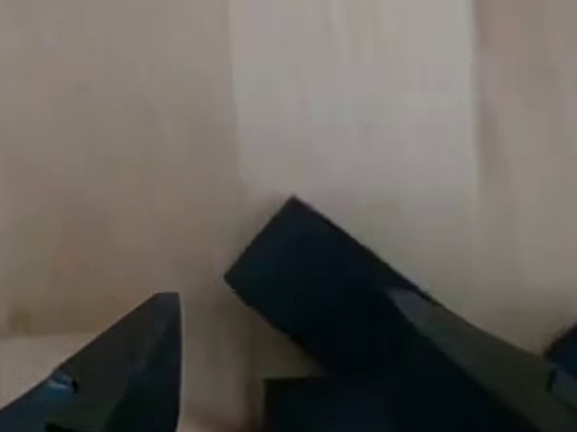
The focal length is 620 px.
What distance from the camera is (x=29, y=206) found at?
0.11 metres

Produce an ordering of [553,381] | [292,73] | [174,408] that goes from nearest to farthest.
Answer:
1. [553,381]
2. [174,408]
3. [292,73]

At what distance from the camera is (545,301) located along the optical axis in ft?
0.42

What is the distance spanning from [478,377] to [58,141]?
0.259ft

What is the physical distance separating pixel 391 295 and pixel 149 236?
4.4cm

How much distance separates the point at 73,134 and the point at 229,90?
0.097 ft

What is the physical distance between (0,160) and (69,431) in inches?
2.53

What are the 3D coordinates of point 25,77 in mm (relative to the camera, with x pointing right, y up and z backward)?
(-47, 25, -107)

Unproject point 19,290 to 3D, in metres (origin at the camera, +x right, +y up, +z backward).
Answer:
(-0.049, -0.014, -0.109)

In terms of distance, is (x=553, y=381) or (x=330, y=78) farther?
(x=330, y=78)

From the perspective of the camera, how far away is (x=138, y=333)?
0.09 m

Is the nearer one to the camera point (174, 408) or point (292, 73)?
point (174, 408)

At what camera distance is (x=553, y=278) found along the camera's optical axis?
129 millimetres

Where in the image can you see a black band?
(320, 316)

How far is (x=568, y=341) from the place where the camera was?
124 millimetres

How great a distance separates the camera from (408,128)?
0.12 meters

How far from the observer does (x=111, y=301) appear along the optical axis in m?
0.11

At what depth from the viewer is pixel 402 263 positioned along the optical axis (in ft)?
0.40
